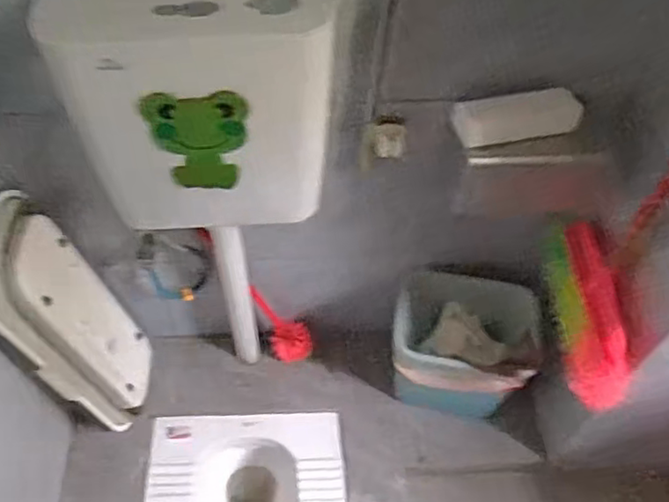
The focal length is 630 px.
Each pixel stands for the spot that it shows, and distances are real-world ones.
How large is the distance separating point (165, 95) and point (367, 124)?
0.345 meters

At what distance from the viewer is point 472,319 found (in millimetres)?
1367

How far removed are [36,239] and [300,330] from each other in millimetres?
643

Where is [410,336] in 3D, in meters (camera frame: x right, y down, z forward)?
(0.147, 0.167, 1.247)

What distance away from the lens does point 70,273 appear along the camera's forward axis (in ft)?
3.551

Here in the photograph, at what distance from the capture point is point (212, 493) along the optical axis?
1339mm

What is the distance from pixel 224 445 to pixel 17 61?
872 mm

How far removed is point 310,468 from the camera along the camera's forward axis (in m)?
1.321

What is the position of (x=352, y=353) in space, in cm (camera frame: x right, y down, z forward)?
(3.9, 23.0, 142.6)

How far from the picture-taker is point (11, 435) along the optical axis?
103.1 centimetres

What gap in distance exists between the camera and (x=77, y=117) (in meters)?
0.796

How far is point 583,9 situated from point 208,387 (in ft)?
3.491

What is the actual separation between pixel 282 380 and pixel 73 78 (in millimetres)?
894

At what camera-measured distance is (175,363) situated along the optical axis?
1440 mm

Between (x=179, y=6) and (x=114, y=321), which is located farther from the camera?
(x=114, y=321)

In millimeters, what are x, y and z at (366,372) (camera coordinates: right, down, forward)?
(70, 271, 1418)

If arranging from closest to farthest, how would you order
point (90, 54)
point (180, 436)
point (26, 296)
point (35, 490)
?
1. point (90, 54)
2. point (26, 296)
3. point (35, 490)
4. point (180, 436)

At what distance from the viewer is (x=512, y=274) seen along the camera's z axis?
48.88 inches

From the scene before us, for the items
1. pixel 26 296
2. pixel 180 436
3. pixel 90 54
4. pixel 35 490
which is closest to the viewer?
pixel 90 54

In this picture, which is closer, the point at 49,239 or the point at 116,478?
the point at 49,239

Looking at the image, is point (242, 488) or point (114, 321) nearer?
point (114, 321)

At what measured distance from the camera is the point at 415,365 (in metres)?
1.207

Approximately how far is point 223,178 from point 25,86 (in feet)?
1.407
